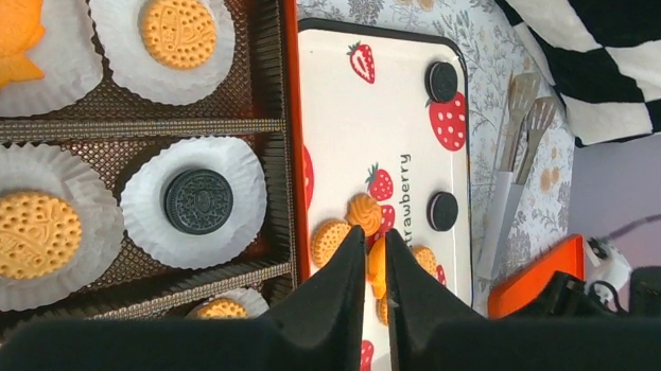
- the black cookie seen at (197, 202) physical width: 5 centimeters
